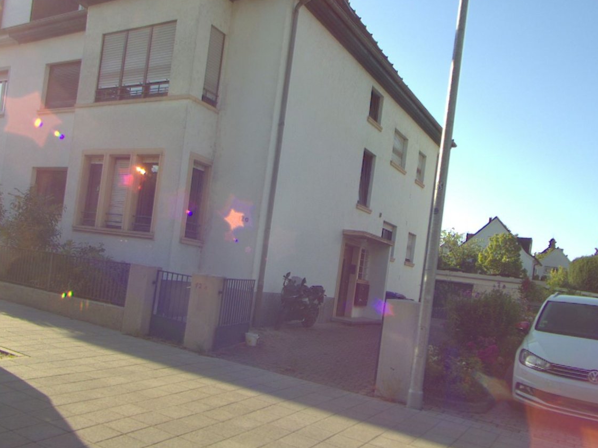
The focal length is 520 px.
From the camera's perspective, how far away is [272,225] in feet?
39.0

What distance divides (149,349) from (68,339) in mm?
1225

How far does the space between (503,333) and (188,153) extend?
287 inches

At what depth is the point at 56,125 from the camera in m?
15.5

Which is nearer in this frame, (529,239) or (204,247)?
(204,247)

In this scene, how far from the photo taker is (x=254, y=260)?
11383 millimetres

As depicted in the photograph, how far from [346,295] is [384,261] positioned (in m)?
1.74

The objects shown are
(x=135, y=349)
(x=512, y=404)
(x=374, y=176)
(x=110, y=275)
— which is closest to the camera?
(x=512, y=404)

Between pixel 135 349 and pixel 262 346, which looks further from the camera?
pixel 262 346

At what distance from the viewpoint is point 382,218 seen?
17489 millimetres

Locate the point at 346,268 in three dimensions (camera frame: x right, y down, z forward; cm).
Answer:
(144, 132, 1587)

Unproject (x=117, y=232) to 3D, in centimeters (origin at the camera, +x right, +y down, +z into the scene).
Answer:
(-421, 19, 1204)

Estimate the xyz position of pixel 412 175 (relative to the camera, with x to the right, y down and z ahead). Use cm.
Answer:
(417, -169, 1966)

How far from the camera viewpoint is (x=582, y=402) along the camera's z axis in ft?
19.3

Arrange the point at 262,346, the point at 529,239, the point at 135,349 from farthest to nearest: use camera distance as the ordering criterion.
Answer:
the point at 529,239 > the point at 262,346 > the point at 135,349

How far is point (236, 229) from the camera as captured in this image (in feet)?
38.5

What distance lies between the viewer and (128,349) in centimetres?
761

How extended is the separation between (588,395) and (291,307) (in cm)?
689

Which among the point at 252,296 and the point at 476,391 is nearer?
the point at 476,391

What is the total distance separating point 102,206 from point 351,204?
6.82 m

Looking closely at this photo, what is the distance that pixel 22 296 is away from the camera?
1043 cm

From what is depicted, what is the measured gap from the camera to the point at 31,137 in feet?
52.6

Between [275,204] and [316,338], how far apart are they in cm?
304
